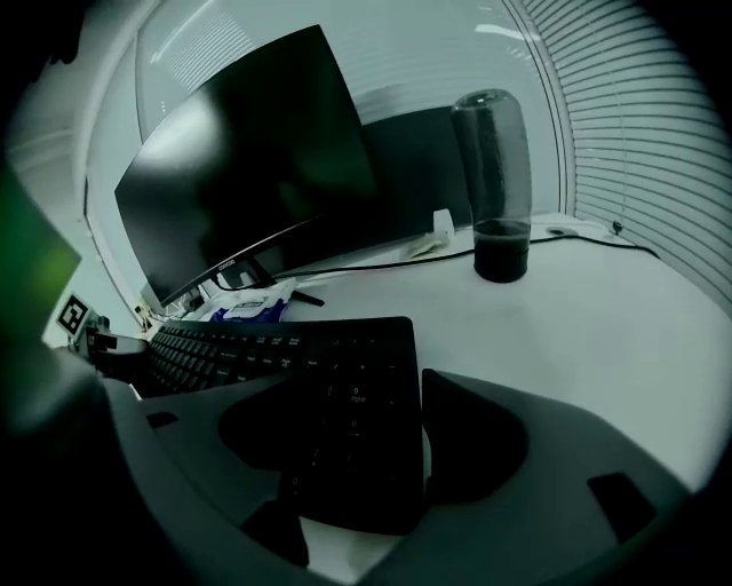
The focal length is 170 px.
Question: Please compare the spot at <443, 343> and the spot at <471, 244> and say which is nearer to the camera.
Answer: the spot at <443, 343>

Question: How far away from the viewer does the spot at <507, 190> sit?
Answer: around 4.9 inches

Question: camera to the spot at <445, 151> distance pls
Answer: around 10.0 inches

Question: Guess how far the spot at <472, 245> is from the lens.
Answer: around 10.5 inches

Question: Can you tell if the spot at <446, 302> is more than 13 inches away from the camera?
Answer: nope

